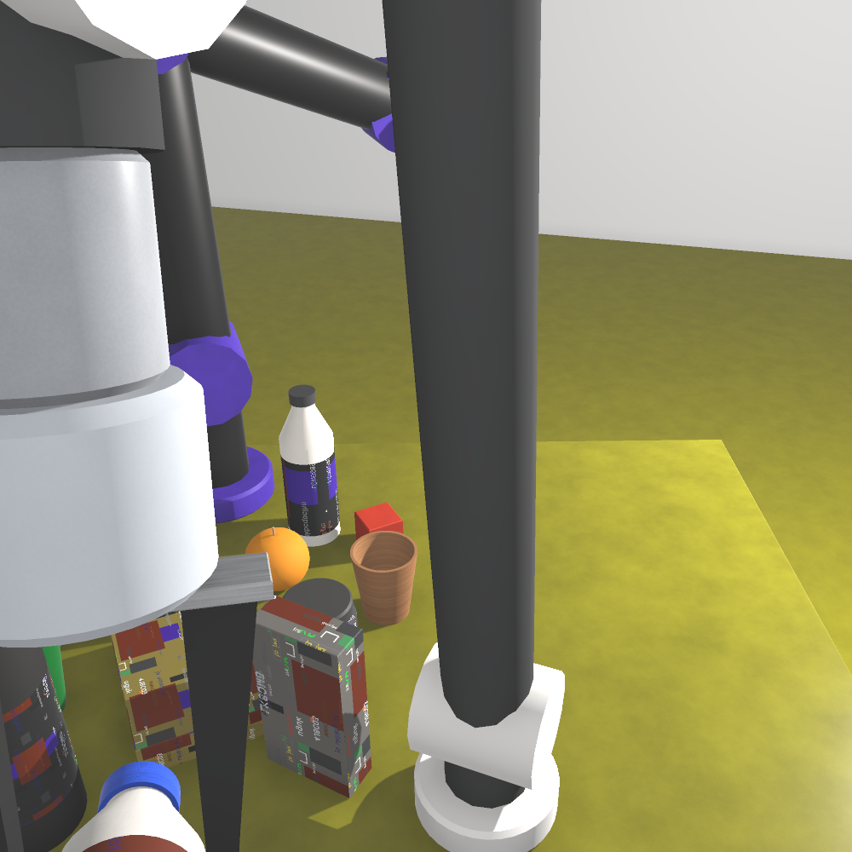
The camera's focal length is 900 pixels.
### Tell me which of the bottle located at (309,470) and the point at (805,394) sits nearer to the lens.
The bottle located at (309,470)

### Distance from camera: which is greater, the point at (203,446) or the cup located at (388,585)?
The cup located at (388,585)

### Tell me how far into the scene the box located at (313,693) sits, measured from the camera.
72.2 centimetres

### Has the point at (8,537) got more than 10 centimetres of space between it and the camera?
Yes

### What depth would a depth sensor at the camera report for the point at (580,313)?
327.1 centimetres

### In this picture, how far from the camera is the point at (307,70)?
100.8 centimetres

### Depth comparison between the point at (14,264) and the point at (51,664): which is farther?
The point at (51,664)

